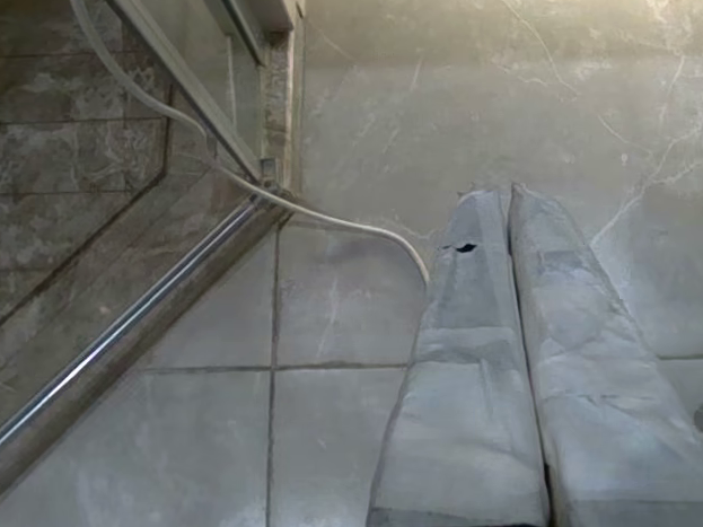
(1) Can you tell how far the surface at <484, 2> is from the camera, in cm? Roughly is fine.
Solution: ~75cm.
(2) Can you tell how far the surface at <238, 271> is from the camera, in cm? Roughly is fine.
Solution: ~71cm.
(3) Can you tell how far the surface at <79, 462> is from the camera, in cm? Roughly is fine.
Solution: ~69cm.
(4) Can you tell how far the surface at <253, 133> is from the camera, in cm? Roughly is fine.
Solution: ~68cm.
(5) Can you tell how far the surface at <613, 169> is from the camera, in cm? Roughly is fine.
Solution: ~69cm.
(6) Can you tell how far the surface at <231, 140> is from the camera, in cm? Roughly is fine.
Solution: ~59cm.
